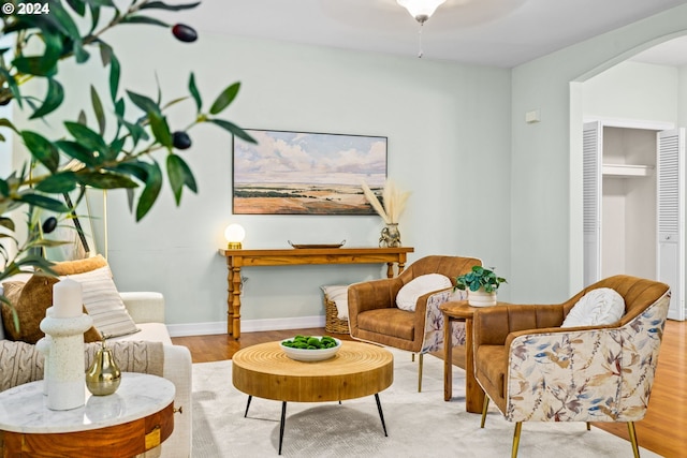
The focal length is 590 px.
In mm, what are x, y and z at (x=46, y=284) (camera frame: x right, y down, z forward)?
(-1134, 213, 2240)

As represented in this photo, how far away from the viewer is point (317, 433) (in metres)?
2.92

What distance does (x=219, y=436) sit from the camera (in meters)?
2.88

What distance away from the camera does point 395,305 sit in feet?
14.2

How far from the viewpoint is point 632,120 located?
671 centimetres

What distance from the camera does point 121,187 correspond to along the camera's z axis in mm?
536

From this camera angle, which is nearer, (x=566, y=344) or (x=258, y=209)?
(x=566, y=344)

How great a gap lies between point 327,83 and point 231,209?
5.33ft

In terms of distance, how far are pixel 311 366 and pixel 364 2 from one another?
3.13m

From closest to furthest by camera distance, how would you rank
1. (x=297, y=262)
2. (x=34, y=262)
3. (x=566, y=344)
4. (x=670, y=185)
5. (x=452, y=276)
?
(x=34, y=262) < (x=566, y=344) < (x=452, y=276) < (x=297, y=262) < (x=670, y=185)

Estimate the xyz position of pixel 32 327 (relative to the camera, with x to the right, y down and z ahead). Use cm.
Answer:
(-116, 37, 219)

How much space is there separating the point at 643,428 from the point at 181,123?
4.34 metres

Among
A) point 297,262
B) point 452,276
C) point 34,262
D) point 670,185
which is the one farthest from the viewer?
point 670,185

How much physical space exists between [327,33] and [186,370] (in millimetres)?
4097

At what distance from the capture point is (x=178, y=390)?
2.20 metres

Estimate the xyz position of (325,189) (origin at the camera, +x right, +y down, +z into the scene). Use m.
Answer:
(-0.18, -0.40, 5.91)

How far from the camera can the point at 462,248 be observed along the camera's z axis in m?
6.57

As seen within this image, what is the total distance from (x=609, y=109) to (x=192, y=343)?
5.16 meters

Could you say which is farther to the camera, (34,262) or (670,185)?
(670,185)

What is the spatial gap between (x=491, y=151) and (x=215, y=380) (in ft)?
13.8

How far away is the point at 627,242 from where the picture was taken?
23.5 feet

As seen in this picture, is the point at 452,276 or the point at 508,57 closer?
the point at 452,276

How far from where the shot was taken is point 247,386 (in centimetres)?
278
